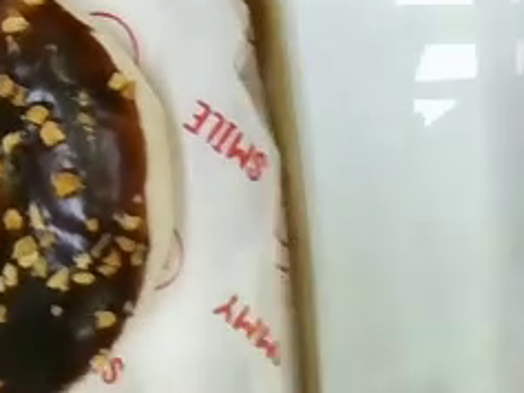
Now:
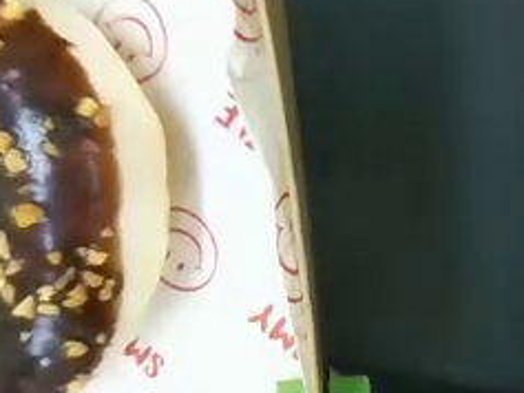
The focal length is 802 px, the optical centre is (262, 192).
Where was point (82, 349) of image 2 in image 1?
moved
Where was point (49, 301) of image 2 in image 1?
moved
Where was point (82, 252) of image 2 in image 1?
moved
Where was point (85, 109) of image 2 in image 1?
moved
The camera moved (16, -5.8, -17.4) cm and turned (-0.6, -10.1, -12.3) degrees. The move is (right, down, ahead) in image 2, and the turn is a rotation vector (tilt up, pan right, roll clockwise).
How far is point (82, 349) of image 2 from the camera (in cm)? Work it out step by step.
In image 1: it moved, so can't triangulate
Estimated depth ≈ 13.8 cm
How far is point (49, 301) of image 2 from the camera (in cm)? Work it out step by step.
In image 1: it moved, so can't triangulate
Estimated depth ≈ 13.3 cm
